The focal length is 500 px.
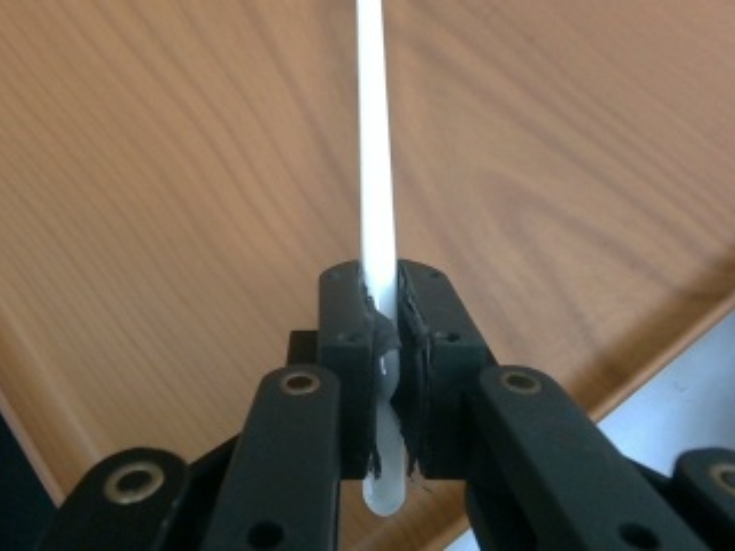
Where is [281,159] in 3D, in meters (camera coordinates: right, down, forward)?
(-0.025, -0.034, 0.145)

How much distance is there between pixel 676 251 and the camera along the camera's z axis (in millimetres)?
135

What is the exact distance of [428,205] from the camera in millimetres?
140

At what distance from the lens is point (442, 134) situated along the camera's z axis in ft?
0.47

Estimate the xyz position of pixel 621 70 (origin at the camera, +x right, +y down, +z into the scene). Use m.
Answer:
(0.071, -0.058, 0.144)

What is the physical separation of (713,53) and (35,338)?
20.9 cm

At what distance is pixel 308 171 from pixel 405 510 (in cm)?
9.5

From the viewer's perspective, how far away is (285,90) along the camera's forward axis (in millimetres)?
148

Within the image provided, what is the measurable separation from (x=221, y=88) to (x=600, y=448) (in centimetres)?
13.9

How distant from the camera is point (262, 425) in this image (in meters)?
0.06

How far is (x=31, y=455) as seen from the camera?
0.12 metres

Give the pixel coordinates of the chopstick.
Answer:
(375, 150)

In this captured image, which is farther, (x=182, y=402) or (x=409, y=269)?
(x=182, y=402)

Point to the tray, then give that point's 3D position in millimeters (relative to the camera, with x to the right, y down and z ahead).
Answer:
[136, 207], at (-69, -20, 145)

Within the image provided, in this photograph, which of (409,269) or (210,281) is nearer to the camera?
(409,269)

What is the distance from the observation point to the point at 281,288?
13.8 cm

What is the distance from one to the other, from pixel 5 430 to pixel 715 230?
21.0 centimetres

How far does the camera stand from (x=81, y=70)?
154mm
